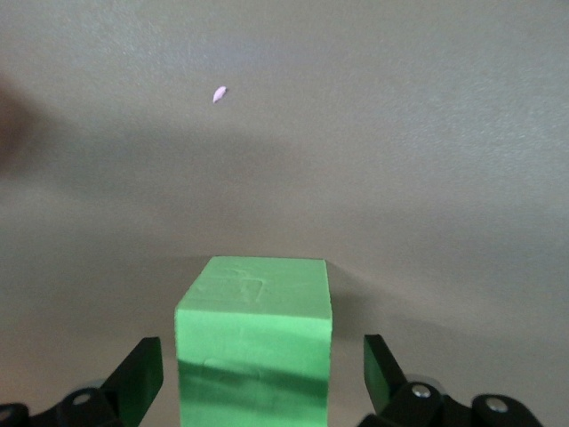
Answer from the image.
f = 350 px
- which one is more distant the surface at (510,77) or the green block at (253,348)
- the surface at (510,77)
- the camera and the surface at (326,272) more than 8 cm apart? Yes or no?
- yes
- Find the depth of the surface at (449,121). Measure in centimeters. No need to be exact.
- 16 cm
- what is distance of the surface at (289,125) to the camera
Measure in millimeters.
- 166 mm
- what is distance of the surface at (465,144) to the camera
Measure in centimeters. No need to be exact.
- 16 cm
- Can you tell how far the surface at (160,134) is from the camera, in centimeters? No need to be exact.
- 17 cm
